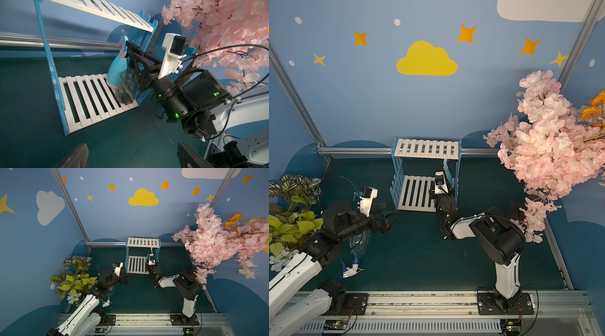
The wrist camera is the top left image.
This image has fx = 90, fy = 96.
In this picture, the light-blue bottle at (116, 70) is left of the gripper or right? Left
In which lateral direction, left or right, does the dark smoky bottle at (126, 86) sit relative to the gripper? Left
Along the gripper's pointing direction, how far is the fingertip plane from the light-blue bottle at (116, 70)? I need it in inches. 11.9 in
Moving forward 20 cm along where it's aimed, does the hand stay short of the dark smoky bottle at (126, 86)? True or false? True
